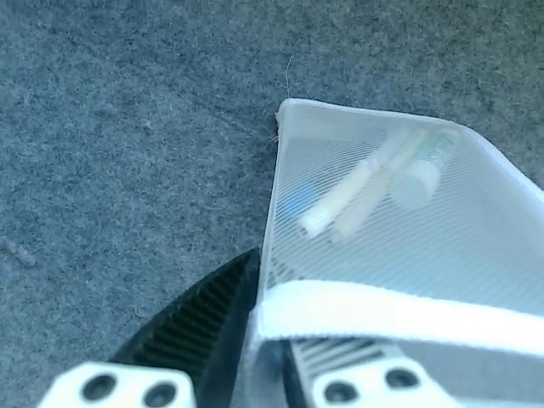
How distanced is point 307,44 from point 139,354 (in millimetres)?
262

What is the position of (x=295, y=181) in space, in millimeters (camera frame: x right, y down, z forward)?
(15, -14, 253)

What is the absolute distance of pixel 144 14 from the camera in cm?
28.6

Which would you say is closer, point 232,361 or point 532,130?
point 232,361

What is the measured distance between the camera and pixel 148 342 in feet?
0.288

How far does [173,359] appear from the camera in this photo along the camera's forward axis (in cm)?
8.3

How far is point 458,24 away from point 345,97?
102 millimetres

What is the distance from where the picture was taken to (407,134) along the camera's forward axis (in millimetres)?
268

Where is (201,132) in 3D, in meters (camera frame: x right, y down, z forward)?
(-0.054, -0.053, 0.287)

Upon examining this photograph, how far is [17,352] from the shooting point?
0.279m

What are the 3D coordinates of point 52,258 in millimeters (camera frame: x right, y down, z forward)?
(-162, 41, 282)

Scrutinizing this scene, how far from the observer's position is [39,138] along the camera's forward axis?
11.17 inches

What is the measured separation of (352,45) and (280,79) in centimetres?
6.0

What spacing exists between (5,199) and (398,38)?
1.030 feet

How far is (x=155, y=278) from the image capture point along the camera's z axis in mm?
285

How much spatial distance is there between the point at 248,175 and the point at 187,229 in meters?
0.061

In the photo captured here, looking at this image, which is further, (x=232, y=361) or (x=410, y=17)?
(x=410, y=17)

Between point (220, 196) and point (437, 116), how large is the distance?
0.175 metres

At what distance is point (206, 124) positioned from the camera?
0.943 ft

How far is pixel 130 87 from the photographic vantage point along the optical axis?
0.939 ft

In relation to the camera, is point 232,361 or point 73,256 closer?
point 232,361
